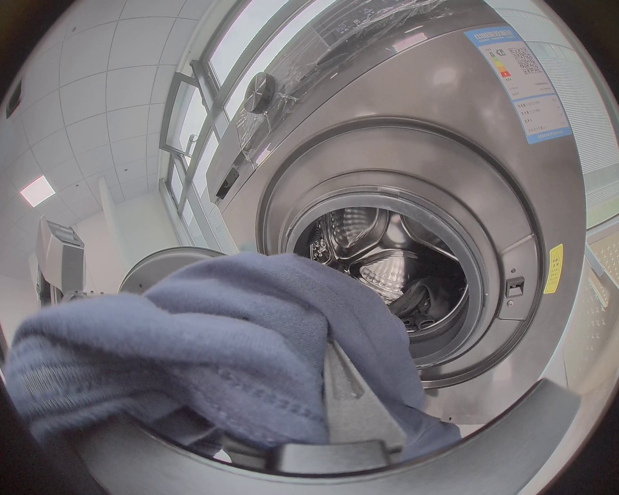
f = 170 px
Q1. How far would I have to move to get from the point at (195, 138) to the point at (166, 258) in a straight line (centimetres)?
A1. 209.0 cm

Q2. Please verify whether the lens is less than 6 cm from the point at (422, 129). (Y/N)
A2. N

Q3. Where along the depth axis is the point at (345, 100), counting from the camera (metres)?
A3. 0.129 m

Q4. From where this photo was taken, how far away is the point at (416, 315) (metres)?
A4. 0.307 m

